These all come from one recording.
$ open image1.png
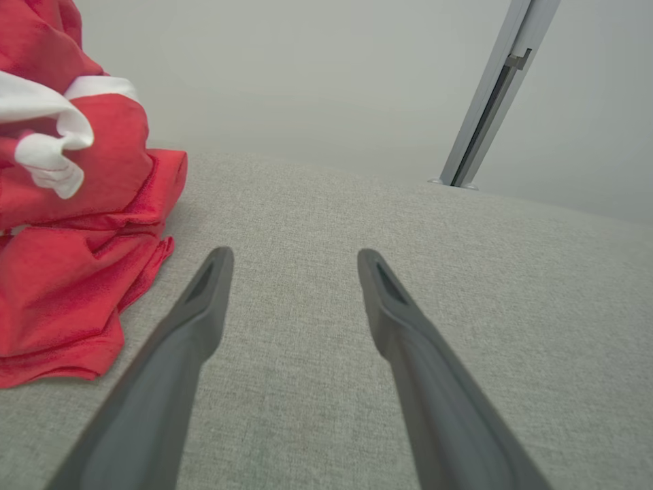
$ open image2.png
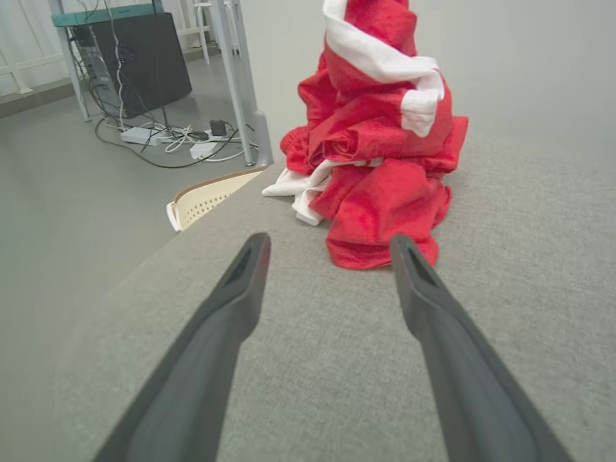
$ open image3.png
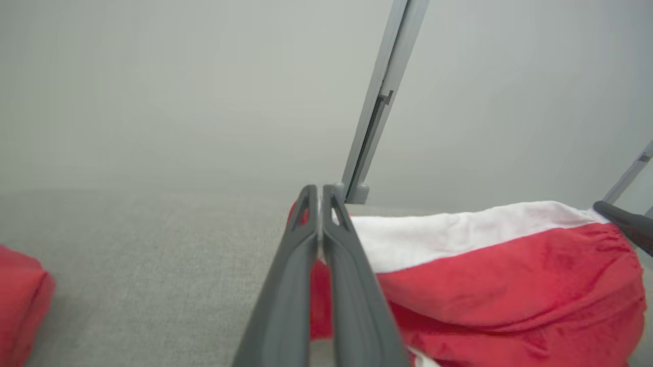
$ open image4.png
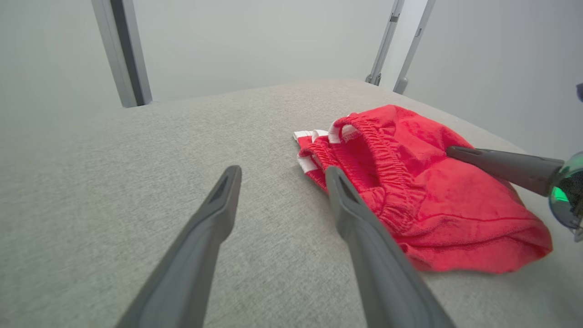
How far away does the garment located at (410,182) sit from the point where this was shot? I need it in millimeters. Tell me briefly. Estimated at 164 mm.
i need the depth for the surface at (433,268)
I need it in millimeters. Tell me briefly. 153 mm from the camera.
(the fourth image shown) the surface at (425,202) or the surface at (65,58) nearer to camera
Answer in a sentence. The surface at (425,202) is the nearer one.
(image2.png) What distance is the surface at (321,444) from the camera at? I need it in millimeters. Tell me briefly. About 148 mm from the camera.
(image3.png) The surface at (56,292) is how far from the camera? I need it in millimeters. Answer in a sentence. It's 194 mm away.
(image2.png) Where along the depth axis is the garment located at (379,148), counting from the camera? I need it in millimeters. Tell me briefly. Approximately 199 mm.
